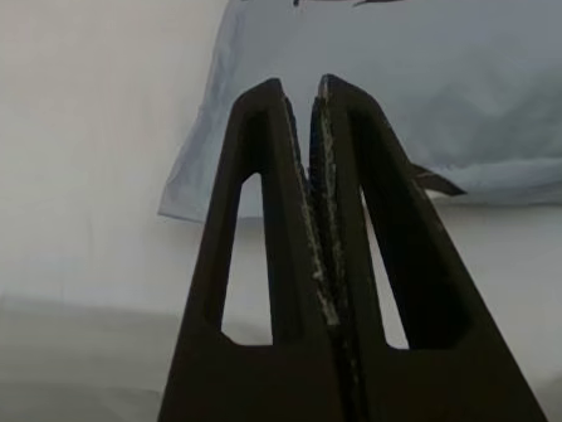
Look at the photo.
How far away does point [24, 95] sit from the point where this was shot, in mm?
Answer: I'd say 546 mm.
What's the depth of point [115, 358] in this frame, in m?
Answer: Looks like 0.483 m.
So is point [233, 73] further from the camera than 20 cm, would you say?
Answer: yes
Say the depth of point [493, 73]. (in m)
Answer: Approximately 0.420 m.
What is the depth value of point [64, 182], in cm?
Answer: About 50.0 cm.
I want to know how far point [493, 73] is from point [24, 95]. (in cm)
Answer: It's about 31.4 cm.
